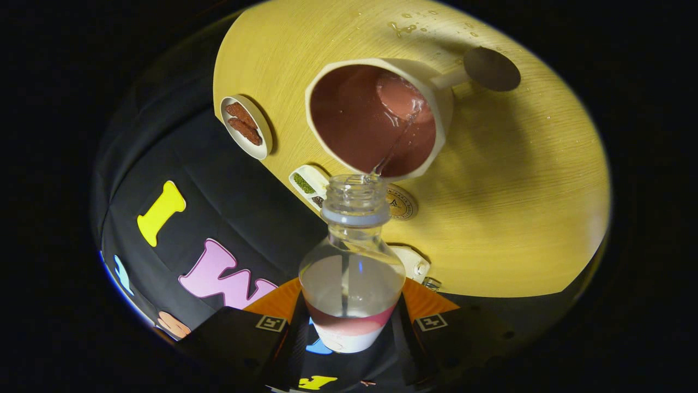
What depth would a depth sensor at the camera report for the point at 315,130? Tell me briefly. That's 0.107 meters.
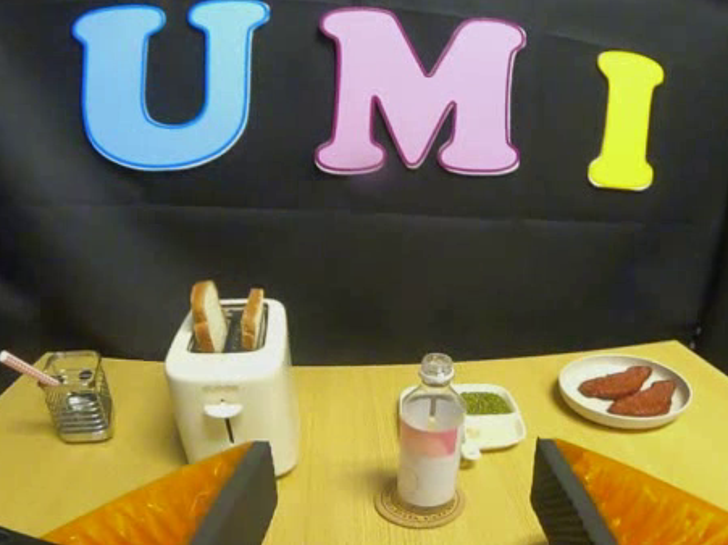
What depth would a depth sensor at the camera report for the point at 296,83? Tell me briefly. That's 0.767 meters.
